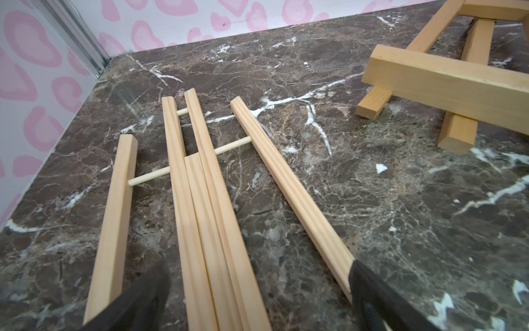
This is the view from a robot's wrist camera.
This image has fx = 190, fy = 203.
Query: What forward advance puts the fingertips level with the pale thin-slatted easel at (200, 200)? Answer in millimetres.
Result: 64 mm.
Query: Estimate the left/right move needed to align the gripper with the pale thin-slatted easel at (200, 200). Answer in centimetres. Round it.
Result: 5 cm to the left.
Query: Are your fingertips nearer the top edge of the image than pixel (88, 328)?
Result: Yes.
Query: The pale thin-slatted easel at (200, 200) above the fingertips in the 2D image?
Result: Yes.
